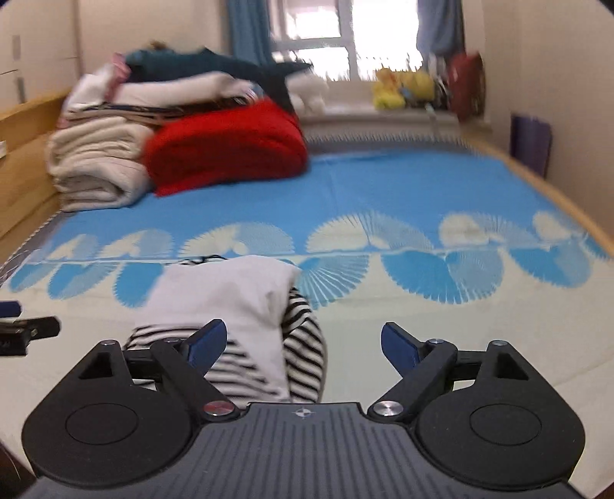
Give me the range from the camera to the spot at [163, 111]. [millimeters]
884 mm
Please tell me the depth of the spot at [534, 138] as seen from the camera. [millimeters]
908 mm
What depth would a depth sensor at the camera report for the spot at [534, 227] (millimeters)?
576 mm
What is the true 3D distance from the spot at [163, 111] to the spot at [534, 227] (millimeters)?
1273 mm
